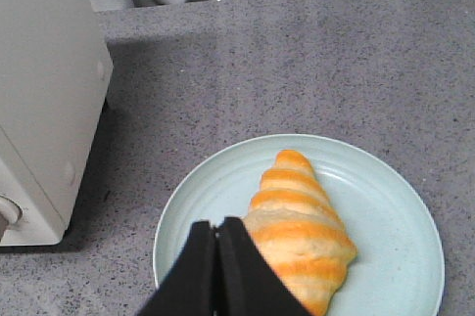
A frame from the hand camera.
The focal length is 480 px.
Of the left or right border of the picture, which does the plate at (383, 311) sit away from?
Left.

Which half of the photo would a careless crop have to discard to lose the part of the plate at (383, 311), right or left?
Right.

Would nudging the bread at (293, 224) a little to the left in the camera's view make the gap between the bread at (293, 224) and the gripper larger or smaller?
Smaller.

